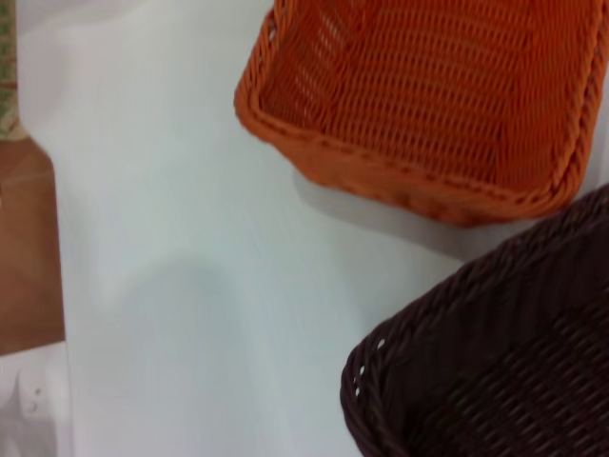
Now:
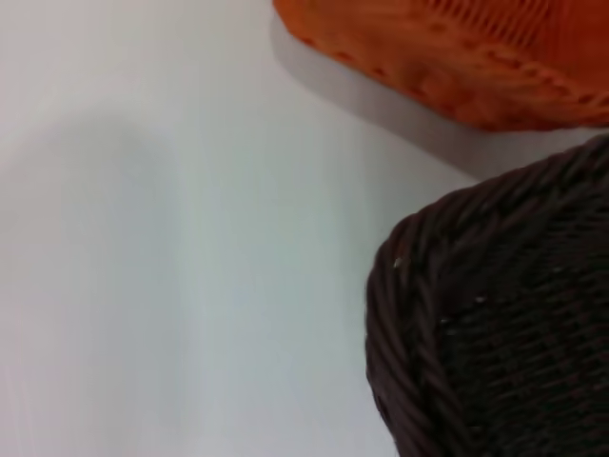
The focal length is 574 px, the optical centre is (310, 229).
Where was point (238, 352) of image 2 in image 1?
[305, 426]
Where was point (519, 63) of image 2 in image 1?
[468, 184]
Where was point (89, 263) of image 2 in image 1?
[186, 372]
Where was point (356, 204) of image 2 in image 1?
[378, 296]
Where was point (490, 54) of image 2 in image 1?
[446, 182]
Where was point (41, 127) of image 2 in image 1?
[139, 276]
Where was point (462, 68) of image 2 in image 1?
[430, 192]
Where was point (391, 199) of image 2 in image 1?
[404, 289]
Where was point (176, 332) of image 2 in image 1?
[256, 416]
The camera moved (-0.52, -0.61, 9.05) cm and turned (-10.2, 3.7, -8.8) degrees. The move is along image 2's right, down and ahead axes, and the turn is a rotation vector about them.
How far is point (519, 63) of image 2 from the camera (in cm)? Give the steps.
Match in image 1: (468, 184)
Lens distortion: small
With the camera's turn undone = (468, 184) rotated by (10.2, -3.7, 8.8) degrees = (445, 103)
Parallax in x = 445 - 519 = -74 px
Pixels from centre = 445 - 310 = 135 px
Depth = (focal length * move right - pixels from centre * move ahead) / parallax = (574 * (-0.52) - 135 * 9.05) / (-74) = (-298.48 - 1221.75) / (-74) = -1520.23 / (-74) = 20.5 cm
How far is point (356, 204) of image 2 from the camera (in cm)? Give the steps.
Match in image 1: (378, 296)
Lens distortion: small
With the camera's turn undone = (378, 296) rotated by (10.2, -3.7, 8.8) degrees = (337, 200)
Parallax in x = 337 - 356 = -19 px
Pixels from centre = 337 - 310 = 27 px
Depth = (focal length * move right - pixels from centre * move ahead) / parallax = (574 * (-0.52) - 27 * 9.05) / (-19) = (-298.48 - 244.35) / (-19) = -542.83 / (-19) = 28.6 cm
